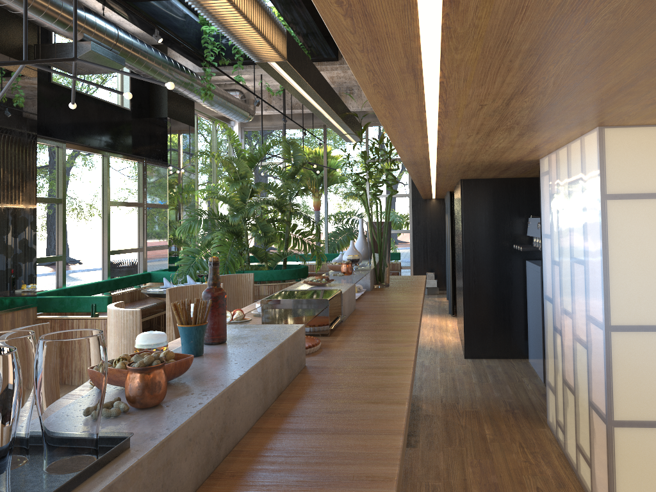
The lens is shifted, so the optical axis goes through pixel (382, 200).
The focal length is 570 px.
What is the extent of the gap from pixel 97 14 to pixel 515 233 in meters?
5.10

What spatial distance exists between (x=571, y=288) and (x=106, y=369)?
3.03m

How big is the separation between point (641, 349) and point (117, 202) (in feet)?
24.5

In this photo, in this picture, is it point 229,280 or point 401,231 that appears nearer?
point 229,280

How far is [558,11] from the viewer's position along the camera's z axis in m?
1.24

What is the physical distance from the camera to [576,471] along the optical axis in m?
3.47

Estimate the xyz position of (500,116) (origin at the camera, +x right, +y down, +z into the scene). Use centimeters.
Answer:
(52, -37, 250)

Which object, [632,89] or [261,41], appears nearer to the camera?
[632,89]

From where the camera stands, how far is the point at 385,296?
12.9ft

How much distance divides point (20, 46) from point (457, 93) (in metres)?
5.60

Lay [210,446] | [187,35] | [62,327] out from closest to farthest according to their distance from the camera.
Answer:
[210,446] → [62,327] → [187,35]

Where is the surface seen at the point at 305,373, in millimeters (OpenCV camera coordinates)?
(-266, 606, 1989)

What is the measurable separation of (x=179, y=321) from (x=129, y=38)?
594cm

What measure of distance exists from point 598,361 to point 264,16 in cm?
233

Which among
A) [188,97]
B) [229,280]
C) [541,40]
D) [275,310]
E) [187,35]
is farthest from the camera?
[188,97]

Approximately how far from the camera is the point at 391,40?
1.41m

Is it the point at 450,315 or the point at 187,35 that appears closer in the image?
the point at 187,35

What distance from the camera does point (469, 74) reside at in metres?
1.76

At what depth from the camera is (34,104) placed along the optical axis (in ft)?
19.6

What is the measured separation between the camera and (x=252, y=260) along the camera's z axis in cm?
1266

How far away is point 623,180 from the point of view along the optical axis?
2.83 meters

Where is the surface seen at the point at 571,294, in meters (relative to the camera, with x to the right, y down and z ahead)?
(1.16, 0.58, 3.50)

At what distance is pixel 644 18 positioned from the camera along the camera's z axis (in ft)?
4.24
